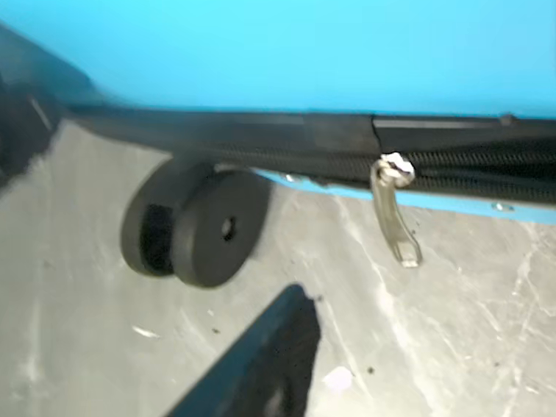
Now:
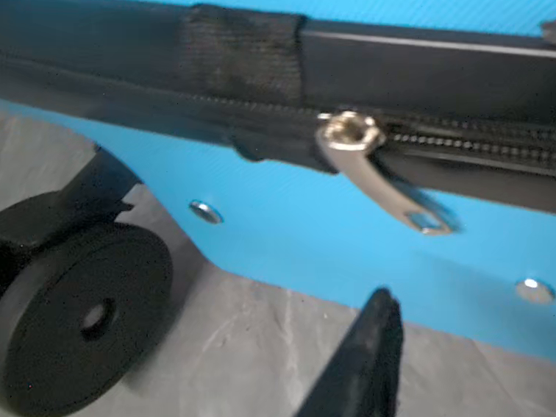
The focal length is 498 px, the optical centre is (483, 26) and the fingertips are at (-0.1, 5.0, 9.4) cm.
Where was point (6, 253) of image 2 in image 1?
[162, 209]
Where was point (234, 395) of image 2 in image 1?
[314, 237]
